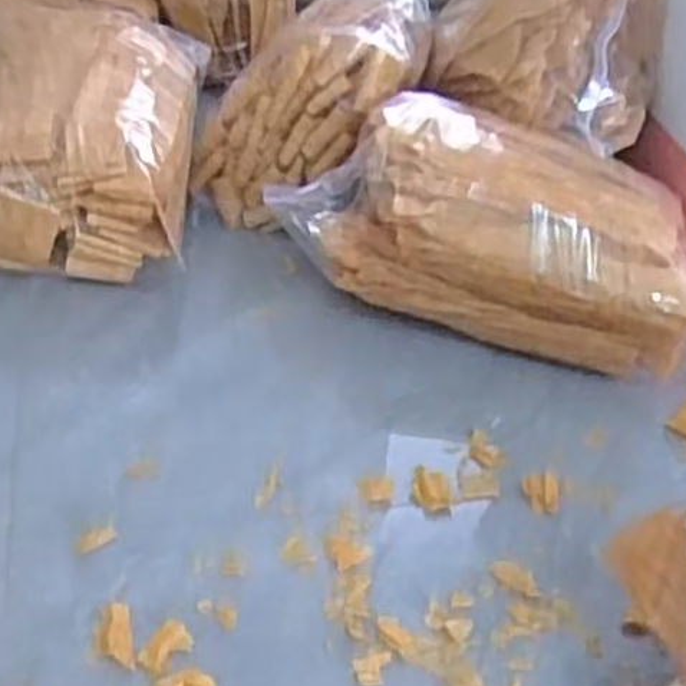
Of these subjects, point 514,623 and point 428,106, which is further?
point 428,106

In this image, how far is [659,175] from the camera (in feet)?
4.232

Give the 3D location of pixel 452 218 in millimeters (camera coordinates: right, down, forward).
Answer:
(123, -140, 1153)

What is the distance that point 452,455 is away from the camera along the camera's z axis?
1101 millimetres

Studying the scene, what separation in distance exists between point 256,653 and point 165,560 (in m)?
0.133

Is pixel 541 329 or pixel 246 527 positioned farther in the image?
pixel 541 329

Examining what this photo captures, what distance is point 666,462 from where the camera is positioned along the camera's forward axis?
1.179 m

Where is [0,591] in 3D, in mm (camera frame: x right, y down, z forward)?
(-317, 231, 927)

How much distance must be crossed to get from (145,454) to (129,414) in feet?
0.215

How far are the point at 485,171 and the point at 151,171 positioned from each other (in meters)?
0.396

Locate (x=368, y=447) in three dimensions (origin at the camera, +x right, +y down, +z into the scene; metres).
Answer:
(0.026, 0.112, 1.102)

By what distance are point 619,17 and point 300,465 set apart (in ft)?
2.245

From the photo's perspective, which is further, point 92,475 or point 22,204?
point 22,204

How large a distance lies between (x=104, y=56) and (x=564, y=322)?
675 mm

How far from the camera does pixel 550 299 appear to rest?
1.153 meters

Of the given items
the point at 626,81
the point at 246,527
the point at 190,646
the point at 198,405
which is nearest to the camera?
the point at 190,646

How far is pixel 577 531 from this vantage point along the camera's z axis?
104.4 centimetres

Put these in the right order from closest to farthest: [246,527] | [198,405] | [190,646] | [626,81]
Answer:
1. [190,646]
2. [246,527]
3. [198,405]
4. [626,81]

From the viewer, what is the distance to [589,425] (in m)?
1.201

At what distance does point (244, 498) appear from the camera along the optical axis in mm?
1039

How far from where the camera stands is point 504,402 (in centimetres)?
120.3

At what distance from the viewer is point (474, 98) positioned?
1.343 meters

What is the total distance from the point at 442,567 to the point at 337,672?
6.09 inches
